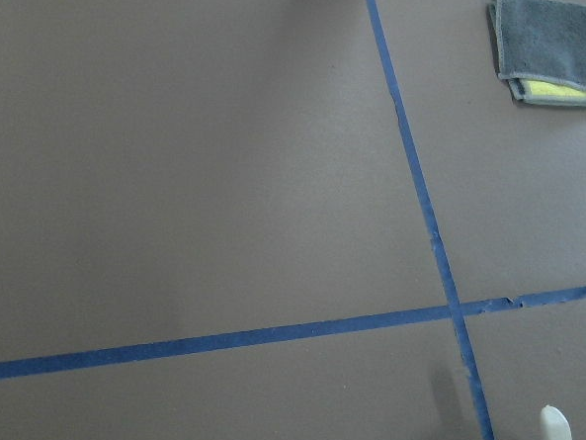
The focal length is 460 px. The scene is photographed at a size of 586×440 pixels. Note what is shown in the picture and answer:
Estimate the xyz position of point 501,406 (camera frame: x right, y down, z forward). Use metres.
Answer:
(0.149, 0.134, 0.328)

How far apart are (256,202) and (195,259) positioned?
0.206 feet

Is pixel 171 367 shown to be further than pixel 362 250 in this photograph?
No

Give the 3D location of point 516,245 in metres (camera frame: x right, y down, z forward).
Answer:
(0.184, 0.021, 0.378)

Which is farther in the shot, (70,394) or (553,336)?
(553,336)

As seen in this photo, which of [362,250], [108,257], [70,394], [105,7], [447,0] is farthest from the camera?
[447,0]

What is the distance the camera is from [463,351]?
0.337 metres

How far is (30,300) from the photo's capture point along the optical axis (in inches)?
11.47

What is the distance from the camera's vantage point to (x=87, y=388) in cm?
28.0

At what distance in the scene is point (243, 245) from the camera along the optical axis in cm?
33.2

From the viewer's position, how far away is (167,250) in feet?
1.048

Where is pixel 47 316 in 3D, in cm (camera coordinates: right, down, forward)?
(-15.4, 6.1, 29.0)

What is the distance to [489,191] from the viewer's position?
0.392 metres

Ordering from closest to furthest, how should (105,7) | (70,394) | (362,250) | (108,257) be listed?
1. (70,394)
2. (108,257)
3. (362,250)
4. (105,7)

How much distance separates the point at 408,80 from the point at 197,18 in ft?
0.637

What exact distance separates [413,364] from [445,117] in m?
0.218

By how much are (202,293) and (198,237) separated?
0.040m

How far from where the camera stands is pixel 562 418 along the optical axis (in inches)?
10.35

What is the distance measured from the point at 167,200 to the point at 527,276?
288 mm

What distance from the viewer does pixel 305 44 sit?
1.338 feet

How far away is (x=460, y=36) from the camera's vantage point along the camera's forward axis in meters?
0.451

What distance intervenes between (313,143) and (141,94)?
0.140 metres

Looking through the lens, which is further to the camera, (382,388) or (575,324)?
(575,324)
